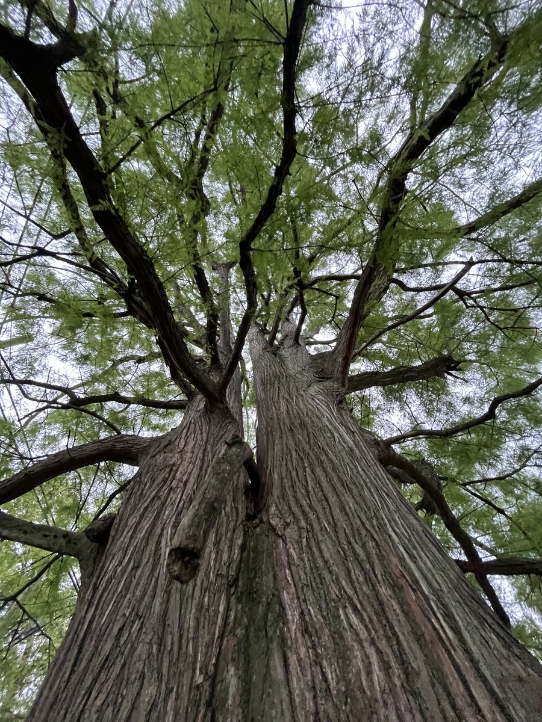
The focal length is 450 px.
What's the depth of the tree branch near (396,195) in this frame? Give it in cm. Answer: From where the picture was taken, the tree branch near (396,195) is about 453.7cm away.
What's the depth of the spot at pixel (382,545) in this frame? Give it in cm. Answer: From where the picture was taken, the spot at pixel (382,545) is about 408.2cm away.
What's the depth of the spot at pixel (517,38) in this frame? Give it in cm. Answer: From where the picture was taken, the spot at pixel (517,38) is about 341.7cm away.
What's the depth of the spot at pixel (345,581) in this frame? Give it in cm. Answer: From where the picture was taken, the spot at pixel (345,581) is about 378.9cm away.
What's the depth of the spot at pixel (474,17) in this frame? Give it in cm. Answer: From where the picture was taken, the spot at pixel (474,17) is about 352.7cm away.
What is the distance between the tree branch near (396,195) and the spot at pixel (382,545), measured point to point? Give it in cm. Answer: The direct distance between the tree branch near (396,195) and the spot at pixel (382,545) works out to 339.7cm.
